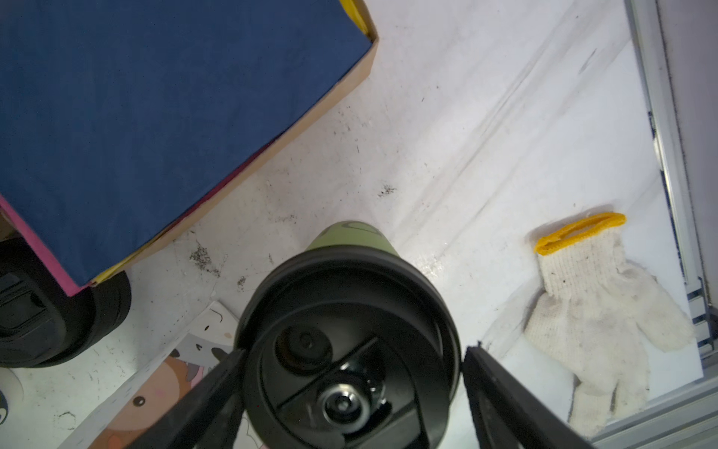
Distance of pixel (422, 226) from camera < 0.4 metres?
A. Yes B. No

A. Yes

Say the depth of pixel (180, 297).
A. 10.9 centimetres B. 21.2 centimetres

B. 21.2 centimetres

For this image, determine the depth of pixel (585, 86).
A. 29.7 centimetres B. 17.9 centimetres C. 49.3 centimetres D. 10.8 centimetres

B. 17.9 centimetres

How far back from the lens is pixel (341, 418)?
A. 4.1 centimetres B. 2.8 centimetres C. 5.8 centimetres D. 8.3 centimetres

D. 8.3 centimetres

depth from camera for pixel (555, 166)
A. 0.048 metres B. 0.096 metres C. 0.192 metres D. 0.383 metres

C. 0.192 metres

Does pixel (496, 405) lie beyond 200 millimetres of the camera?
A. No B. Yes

A. No

